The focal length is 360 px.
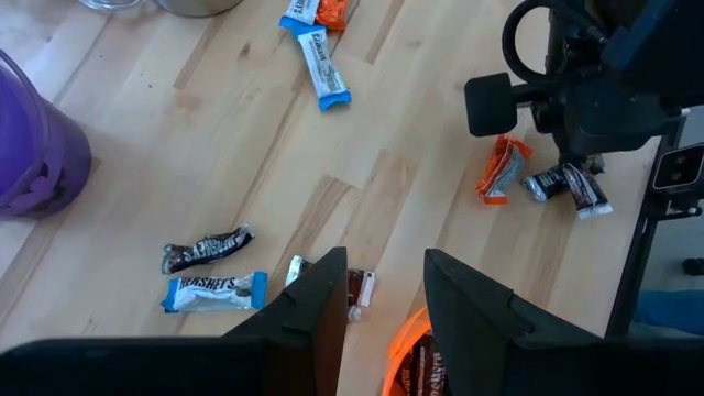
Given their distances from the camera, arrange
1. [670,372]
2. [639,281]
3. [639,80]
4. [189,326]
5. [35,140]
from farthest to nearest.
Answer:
[639,281]
[189,326]
[35,140]
[639,80]
[670,372]

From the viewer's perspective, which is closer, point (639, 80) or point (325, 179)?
point (639, 80)

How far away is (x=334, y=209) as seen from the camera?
348 millimetres

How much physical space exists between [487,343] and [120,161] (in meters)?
0.38

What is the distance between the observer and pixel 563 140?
317mm

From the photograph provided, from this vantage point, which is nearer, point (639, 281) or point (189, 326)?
point (189, 326)

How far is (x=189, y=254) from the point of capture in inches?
12.29

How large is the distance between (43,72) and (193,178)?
0.19 meters

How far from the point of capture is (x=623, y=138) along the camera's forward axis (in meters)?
0.23

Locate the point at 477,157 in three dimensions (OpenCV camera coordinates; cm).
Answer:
(12.7, -4.5, 36.7)

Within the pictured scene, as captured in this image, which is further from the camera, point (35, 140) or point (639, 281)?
point (639, 281)

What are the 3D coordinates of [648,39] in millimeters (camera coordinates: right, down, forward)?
(137, -76, 164)

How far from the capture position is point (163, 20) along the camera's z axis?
0.37 meters

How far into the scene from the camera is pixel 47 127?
27.5cm

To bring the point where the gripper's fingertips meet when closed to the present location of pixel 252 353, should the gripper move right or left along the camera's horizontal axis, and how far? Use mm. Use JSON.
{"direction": "left", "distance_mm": 20}

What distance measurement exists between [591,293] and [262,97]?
38.4cm

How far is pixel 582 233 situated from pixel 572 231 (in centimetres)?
1.1

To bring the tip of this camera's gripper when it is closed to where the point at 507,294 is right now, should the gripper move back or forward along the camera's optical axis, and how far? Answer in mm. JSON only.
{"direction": "back", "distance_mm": 34}

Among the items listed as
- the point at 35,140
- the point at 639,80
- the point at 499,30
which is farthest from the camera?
the point at 499,30

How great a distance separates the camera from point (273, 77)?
367 mm

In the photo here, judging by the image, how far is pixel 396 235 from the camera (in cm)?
34.8

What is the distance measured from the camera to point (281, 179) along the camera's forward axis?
0.35 metres

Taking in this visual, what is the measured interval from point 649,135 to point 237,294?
32.8 cm

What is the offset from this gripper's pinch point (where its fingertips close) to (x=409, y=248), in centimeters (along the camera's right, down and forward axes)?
(4.3, 2.6, 23.7)

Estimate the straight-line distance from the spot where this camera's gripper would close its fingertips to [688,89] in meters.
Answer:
0.19

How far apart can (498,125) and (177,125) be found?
0.991ft

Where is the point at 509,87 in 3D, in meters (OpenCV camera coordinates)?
(0.128, -0.094, 0.293)
